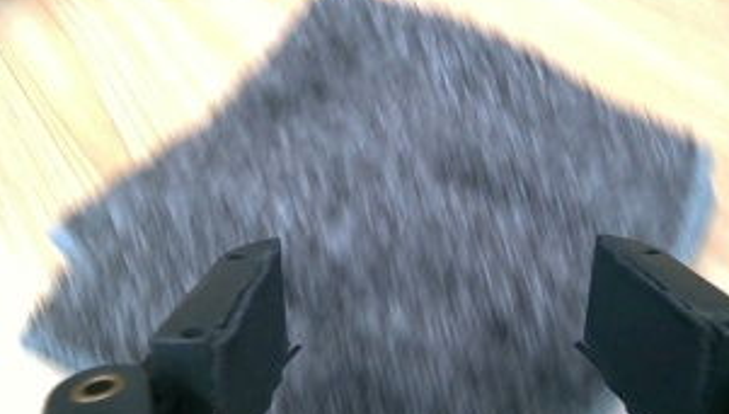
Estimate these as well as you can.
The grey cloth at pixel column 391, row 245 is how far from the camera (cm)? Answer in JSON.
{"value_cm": 16.2}
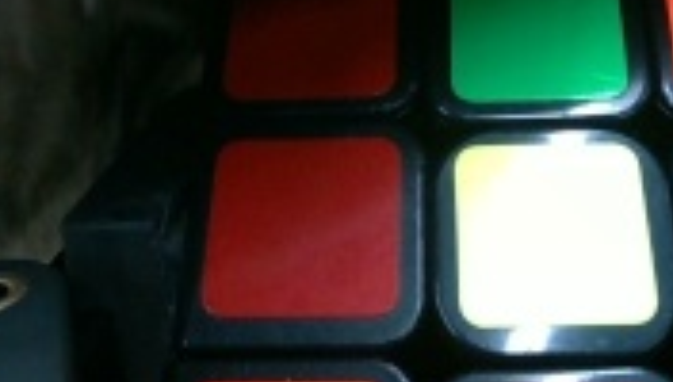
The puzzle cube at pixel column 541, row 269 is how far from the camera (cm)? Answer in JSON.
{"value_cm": 7.0}
